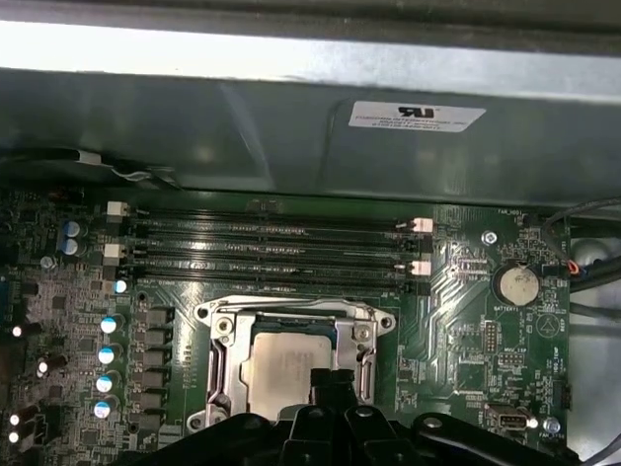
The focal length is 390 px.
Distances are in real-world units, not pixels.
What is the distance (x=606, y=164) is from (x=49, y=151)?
0.652 ft

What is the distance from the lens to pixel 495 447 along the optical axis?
9.6cm

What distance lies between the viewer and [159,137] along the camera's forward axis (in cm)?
13.0

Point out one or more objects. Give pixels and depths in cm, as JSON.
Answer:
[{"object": "coin battery", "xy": [513, 285], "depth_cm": 19.7}, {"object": "silver cpu cover", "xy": [289, 312], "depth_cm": 19.8}]

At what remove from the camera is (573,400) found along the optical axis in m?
0.213

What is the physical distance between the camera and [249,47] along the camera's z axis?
5.6 centimetres

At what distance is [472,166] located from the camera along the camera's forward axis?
5.43 inches

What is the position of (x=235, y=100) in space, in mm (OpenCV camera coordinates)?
(-18, -31, 92)

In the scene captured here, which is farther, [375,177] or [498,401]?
[498,401]

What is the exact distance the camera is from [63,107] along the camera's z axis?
108mm

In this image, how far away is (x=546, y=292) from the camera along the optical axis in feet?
0.669

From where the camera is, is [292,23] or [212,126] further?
[212,126]

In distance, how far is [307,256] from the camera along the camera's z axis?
0.200m

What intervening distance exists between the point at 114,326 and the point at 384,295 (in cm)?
13.6

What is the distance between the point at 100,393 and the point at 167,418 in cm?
3.6

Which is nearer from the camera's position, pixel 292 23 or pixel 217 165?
pixel 292 23

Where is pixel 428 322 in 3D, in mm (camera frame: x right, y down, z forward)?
(61, 46, 201)

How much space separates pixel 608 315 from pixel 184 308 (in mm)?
231
